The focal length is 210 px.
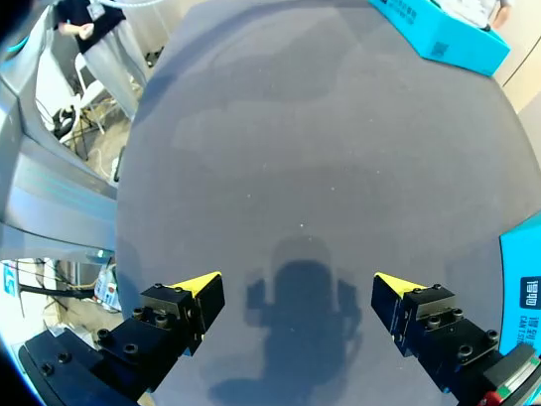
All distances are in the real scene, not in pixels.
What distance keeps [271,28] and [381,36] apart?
264 millimetres

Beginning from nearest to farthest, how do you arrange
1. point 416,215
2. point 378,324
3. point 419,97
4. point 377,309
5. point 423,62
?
1. point 377,309
2. point 378,324
3. point 416,215
4. point 419,97
5. point 423,62

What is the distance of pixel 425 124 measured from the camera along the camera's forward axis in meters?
0.251

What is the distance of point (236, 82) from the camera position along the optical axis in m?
0.323

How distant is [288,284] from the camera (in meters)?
0.230

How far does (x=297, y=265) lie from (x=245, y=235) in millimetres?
71

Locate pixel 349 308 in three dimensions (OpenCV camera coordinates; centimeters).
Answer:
(9.0, 12.5, 21.0)

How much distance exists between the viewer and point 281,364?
0.669 ft

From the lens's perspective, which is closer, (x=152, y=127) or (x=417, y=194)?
(x=417, y=194)

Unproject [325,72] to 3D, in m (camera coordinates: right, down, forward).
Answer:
(0.088, -0.226, 0.302)

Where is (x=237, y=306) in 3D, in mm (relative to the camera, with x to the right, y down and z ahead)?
(-43, 125, 231)

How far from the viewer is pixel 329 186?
251 millimetres

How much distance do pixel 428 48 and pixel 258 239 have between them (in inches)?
20.52

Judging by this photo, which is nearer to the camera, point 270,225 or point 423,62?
point 270,225

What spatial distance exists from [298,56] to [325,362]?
49.5 centimetres

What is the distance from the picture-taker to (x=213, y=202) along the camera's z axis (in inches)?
10.62

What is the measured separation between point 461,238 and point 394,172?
0.145 meters

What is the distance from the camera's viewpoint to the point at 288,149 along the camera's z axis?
27.2 centimetres

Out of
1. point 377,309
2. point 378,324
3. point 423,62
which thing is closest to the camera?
point 377,309

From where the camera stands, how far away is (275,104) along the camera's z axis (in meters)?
0.296

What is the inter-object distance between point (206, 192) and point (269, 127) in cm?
12.6

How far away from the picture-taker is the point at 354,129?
0.872 feet

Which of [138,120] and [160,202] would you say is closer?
[160,202]
